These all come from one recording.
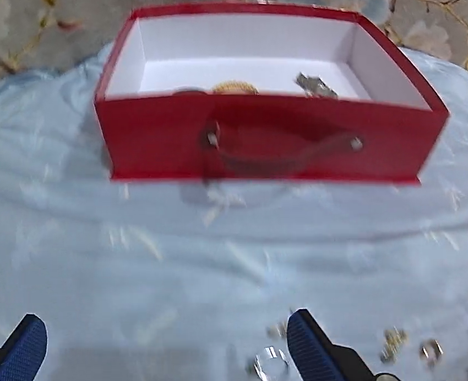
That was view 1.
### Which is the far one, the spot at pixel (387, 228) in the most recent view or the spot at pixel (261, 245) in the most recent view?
spot at pixel (387, 228) in the most recent view

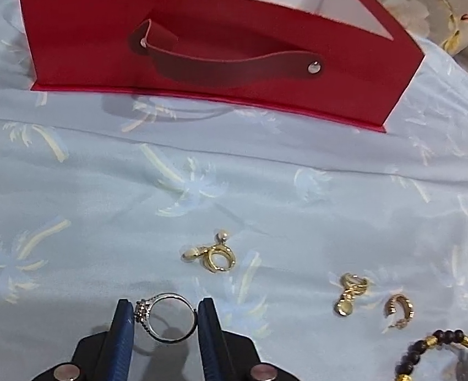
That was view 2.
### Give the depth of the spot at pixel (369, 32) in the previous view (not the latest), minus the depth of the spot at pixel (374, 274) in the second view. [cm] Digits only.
23.1

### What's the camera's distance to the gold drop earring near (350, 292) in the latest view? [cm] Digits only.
16.7

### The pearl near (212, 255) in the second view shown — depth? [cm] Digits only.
16.4

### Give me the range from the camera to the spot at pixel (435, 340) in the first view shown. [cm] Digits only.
20.1

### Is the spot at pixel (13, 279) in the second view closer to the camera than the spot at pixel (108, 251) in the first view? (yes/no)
Yes.

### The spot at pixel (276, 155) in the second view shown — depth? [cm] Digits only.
23.7

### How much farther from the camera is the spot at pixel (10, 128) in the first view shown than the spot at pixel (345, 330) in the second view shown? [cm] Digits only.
20.4

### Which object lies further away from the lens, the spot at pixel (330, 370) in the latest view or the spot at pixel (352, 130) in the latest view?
spot at pixel (352, 130) in the latest view

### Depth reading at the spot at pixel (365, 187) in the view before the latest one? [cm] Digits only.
32.3

